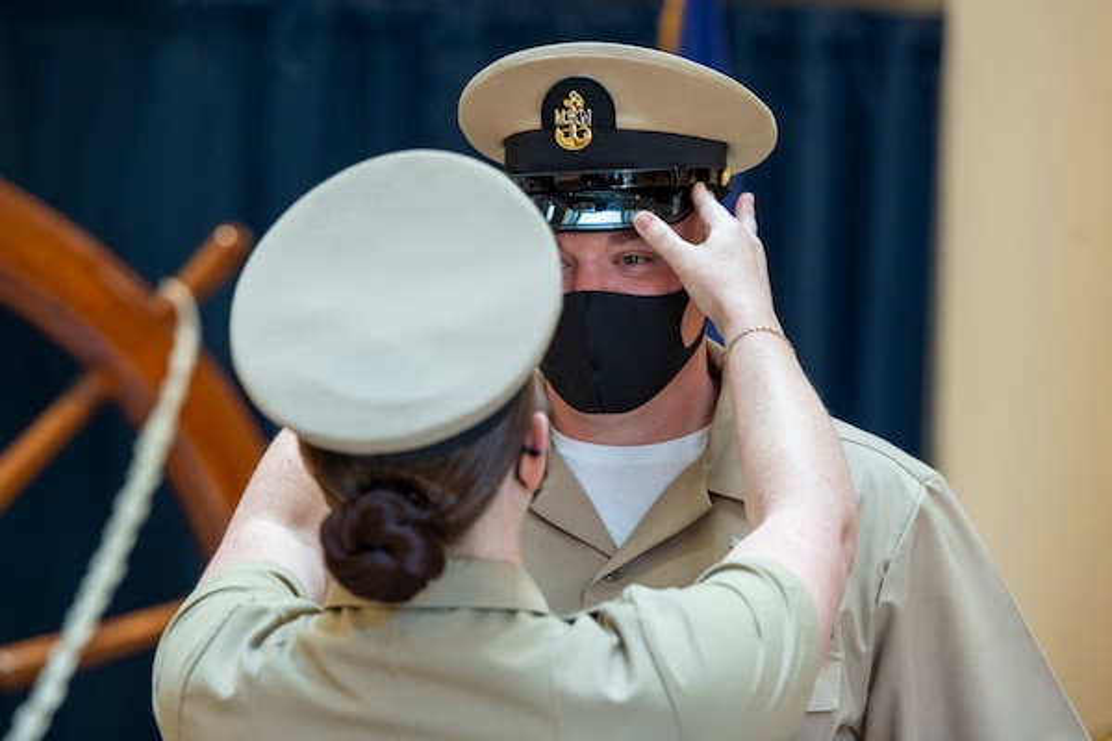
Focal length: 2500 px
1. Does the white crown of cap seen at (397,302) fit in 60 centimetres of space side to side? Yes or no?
yes
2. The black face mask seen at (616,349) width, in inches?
5.4
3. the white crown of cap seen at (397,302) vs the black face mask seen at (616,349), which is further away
black face mask
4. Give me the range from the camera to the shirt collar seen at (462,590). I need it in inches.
72.4
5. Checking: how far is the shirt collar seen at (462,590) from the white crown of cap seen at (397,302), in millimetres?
217
